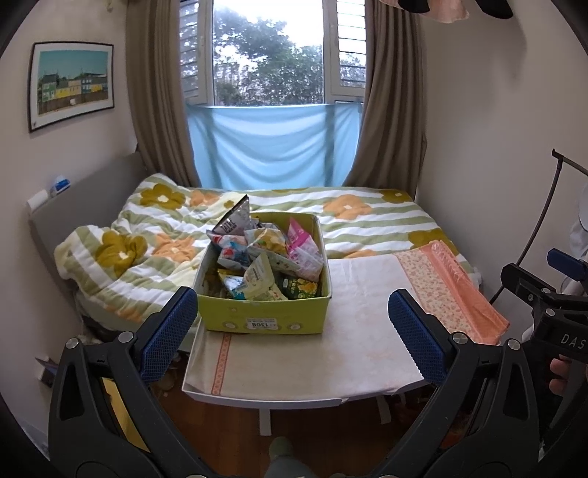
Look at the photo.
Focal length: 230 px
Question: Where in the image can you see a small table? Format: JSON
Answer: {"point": [360, 353]}

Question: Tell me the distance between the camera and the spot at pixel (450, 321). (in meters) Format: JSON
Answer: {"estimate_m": 0.43}

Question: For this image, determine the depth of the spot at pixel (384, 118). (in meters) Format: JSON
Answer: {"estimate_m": 1.46}

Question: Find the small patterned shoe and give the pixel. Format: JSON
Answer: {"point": null}

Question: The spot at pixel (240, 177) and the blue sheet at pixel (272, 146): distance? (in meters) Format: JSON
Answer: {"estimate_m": 0.34}

